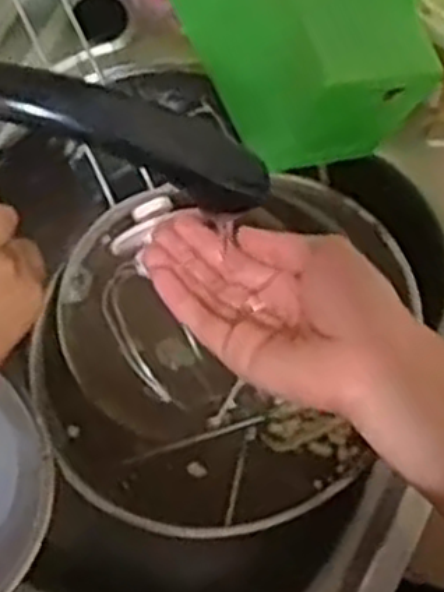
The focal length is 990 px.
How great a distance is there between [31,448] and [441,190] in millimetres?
317

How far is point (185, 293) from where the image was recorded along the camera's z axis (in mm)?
474

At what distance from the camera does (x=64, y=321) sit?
57.4 centimetres

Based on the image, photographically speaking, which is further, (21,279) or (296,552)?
(296,552)

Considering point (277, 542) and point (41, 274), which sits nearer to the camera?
point (41, 274)

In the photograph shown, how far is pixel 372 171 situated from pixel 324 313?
0.250m

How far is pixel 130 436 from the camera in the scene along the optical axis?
1.834 ft

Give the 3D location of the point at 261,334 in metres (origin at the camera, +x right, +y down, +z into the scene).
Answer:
(0.018, 0.018, 0.455)

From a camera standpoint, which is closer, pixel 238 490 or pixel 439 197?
pixel 238 490

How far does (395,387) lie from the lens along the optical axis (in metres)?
0.409

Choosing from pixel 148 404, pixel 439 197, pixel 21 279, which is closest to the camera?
pixel 21 279

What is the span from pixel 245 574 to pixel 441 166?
309 mm

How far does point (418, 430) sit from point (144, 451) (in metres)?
0.195

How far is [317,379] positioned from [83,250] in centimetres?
21.8

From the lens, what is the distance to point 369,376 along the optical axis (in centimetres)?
41.2

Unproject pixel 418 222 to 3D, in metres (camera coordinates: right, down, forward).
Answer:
(0.130, -0.048, 0.657)

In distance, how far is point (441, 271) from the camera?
647mm

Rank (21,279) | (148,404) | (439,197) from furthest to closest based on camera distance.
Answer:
(439,197) → (148,404) → (21,279)

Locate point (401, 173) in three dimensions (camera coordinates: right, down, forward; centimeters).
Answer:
(12.0, -8.1, 66.4)

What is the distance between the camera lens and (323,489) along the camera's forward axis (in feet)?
1.769

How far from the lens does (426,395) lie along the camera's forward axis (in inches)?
16.00

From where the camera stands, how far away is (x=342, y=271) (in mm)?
433

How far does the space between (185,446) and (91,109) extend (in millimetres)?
249
